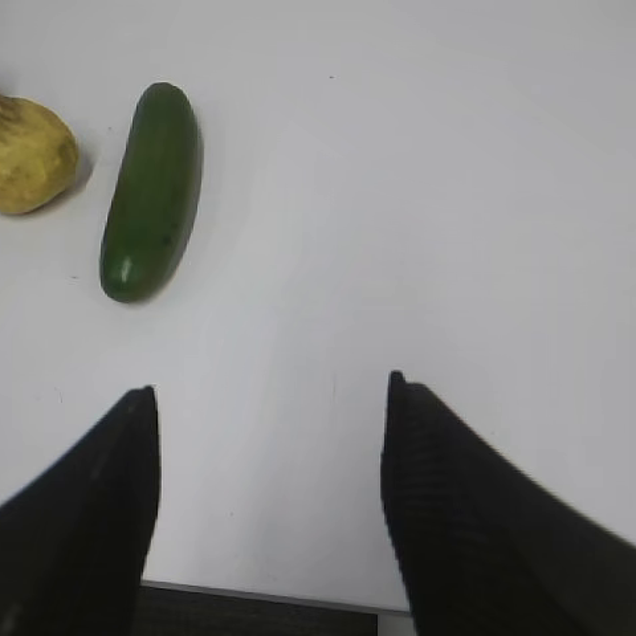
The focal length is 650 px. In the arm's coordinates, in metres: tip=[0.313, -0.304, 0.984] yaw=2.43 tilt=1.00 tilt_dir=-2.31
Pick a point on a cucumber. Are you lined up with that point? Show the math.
Cucumber: at (151, 187)
Going straight down, the gripper lands at: (250, 605)
Error right in the image ≈ -0.062 m
Error up in the image ≈ 0.230 m
Image right, in the arm's axes = (cos(yaw), sin(yaw)) = (cos(2.43), sin(2.43)) = (-0.757, 0.653)
Image up, in the arm's axes = (-sin(yaw), cos(yaw)) = (-0.653, -0.757)
Move = error right × image right + error up × image up = -0.062 × (-0.757, 0.653) + 0.230 × (-0.653, -0.757) = (-0.103, -0.215) m
New position = tip + move = (0.313, -0.304) + (-0.103, -0.215) = (0.210, -0.519) m
Length of the move = √((-0.103)² + (-0.215)²) = 0.238 m
Lined up (within 0.02 m)? 0.238 ≥ 0.02, so no
